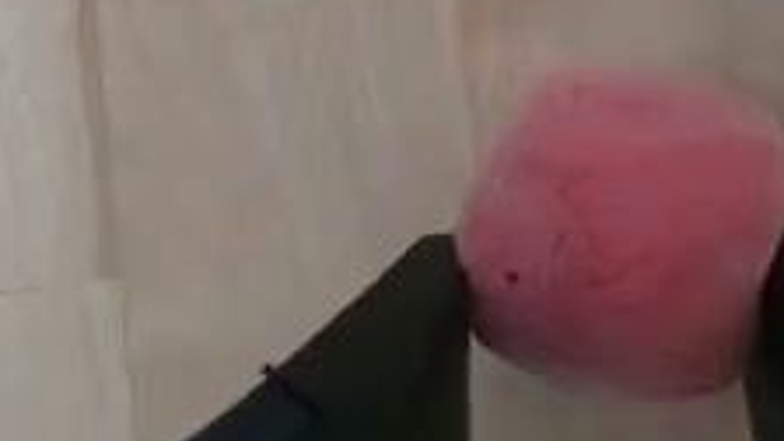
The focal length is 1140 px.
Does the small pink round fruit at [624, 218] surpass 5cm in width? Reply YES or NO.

NO

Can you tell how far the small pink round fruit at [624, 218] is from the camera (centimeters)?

~9.2cm

